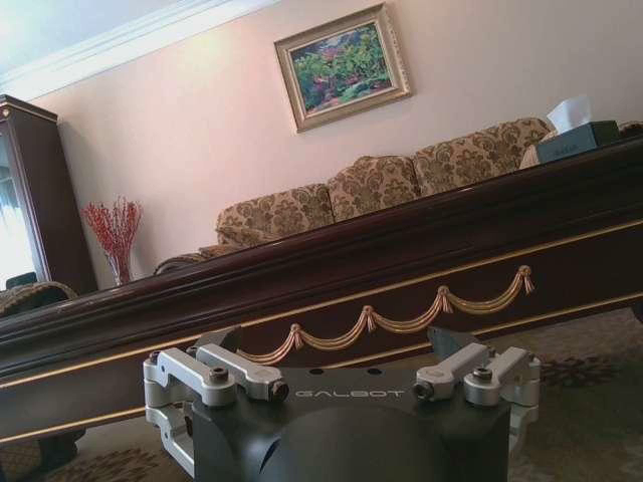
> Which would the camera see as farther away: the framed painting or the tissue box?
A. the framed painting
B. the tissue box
A. the framed painting
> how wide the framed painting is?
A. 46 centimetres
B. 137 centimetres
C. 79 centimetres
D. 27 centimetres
C. 79 centimetres
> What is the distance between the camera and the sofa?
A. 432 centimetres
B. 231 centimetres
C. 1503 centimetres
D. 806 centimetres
B. 231 centimetres
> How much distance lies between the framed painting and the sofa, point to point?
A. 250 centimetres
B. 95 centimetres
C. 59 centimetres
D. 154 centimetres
B. 95 centimetres
